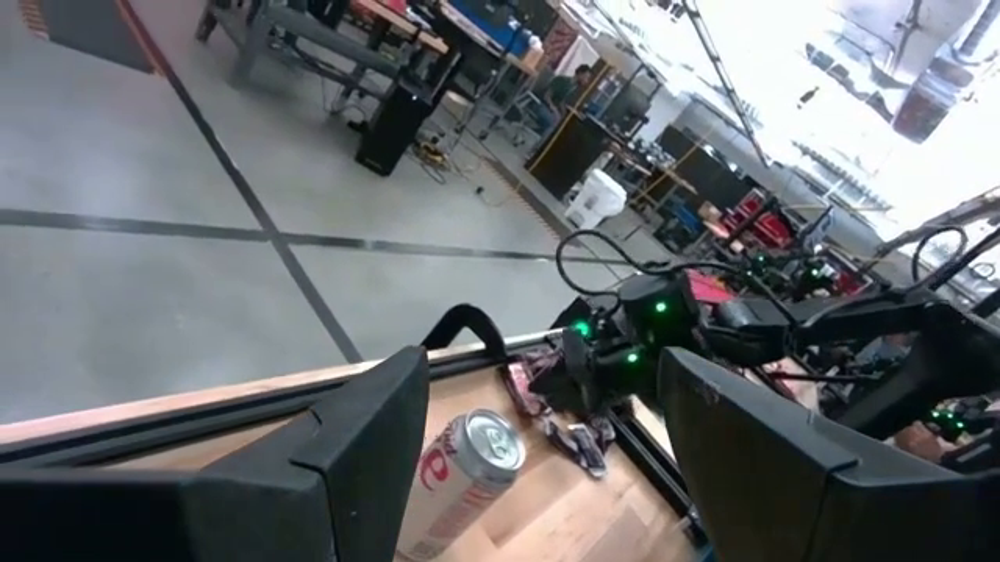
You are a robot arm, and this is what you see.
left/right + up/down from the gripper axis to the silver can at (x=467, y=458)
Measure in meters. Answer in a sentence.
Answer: The sideways and vertical offset from the gripper's axis to the silver can at (x=467, y=458) is 0.036 meters left and 0.180 meters down.
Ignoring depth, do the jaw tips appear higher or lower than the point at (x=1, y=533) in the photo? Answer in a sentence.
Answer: In the photo, the jaw tips appear higher than the point at (x=1, y=533).
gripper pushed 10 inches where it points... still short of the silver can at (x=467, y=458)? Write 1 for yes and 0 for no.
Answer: 0
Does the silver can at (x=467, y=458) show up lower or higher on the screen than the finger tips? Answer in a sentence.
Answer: In the image, the silver can at (x=467, y=458) appears lower than the finger tips.
